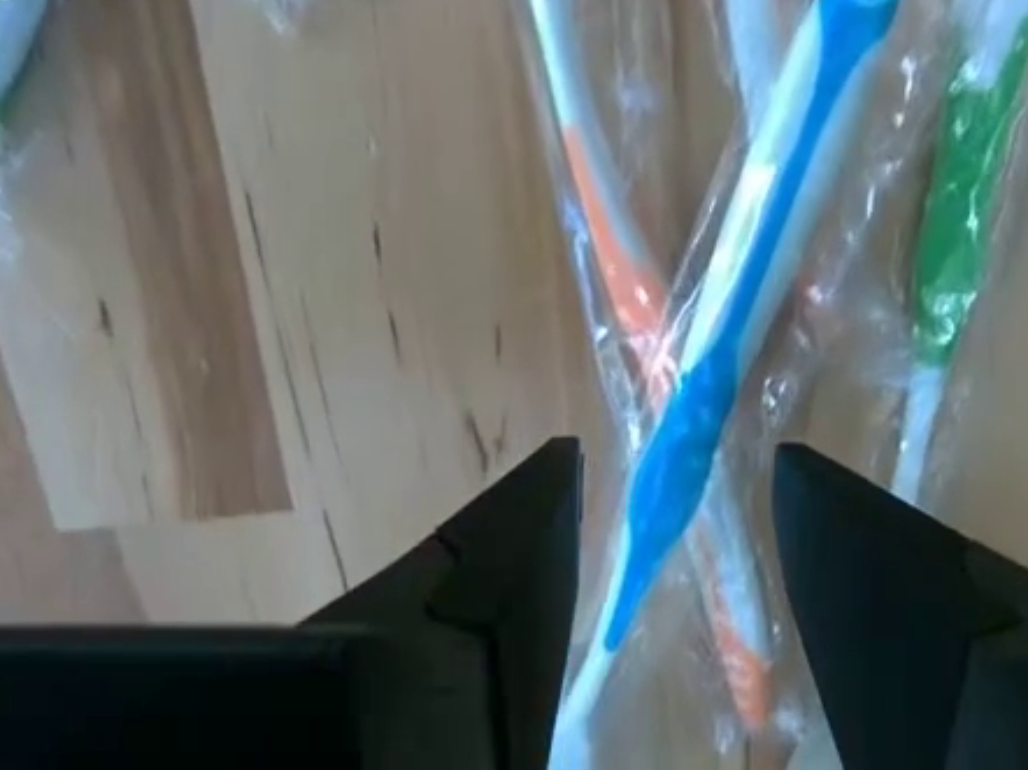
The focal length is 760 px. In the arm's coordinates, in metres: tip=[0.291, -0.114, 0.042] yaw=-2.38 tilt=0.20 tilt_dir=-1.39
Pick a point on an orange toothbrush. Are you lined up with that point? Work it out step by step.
Orange toothbrush: at (605, 247)
Where the gripper would land: (661, 453)
Gap right in the picture ≈ -0.009 m
Gap up in the picture ≈ 0.034 m
Picture right, in the arm's axes = (cos(yaw), sin(yaw)) = (cos(-2.38), sin(-2.38)) = (-0.724, -0.690)
Picture up, in the arm's axes = (-sin(yaw), cos(yaw)) = (0.690, -0.724)
Move = gap right × picture right + gap up × picture up = -0.009 × (-0.724, -0.690) + 0.034 × (0.690, -0.724) = (0.030, -0.018) m
New position = tip + move = (0.291, -0.114) + (0.030, -0.018) = (0.321, -0.132) m
Distance to move = √(0.030² + (-0.018)²) = 0.035 m
Lined up (within 0.02 m)? 0.035 ≥ 0.02, so no
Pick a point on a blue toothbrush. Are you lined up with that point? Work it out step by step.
Blue toothbrush: at (747, 331)
Where the gripper would land: (661, 453)
Gap right in the picture ≈ 0.014 m
Gap up in the picture ≈ 0.021 m
Picture right, in the arm's axes = (cos(yaw), sin(yaw)) = (cos(-2.38), sin(-2.38)) = (-0.724, -0.690)
Picture up, in the arm's axes = (-sin(yaw), cos(yaw)) = (0.690, -0.724)
Move = gap right × picture right + gap up × picture up = 0.014 × (-0.724, -0.690) + 0.021 × (0.690, -0.724) = (0.004, -0.025) m
New position = tip + move = (0.291, -0.114) + (0.004, -0.025) = (0.295, -0.139) m
Distance to move = √(0.004² + (-0.025)²) = 0.025 m
Lined up (within 0.02 m)? 0.025 ≥ 0.02, so no
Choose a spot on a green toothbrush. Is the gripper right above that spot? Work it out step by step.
Green toothbrush: at (952, 226)
Where the gripper would land: (661, 453)
Gap right in the picture ≈ 0.056 m
Gap up in the picture ≈ 0.037 m
Picture right, in the arm's axes = (cos(yaw), sin(yaw)) = (cos(-2.38), sin(-2.38)) = (-0.724, -0.690)
Picture up, in the arm's axes = (-sin(yaw), cos(yaw)) = (0.690, -0.724)
Move = gap right × picture right + gap up × picture up = 0.056 × (-0.724, -0.690) + 0.037 × (0.690, -0.724) = (-0.015, -0.065) m
New position = tip + move = (0.291, -0.114) + (-0.015, -0.065) = (0.276, -0.179) m
Distance to move = √((-0.015)² + (-0.065)²) = 0.067 m
Lined up (within 0.02 m)? 0.067 ≥ 0.02, so no
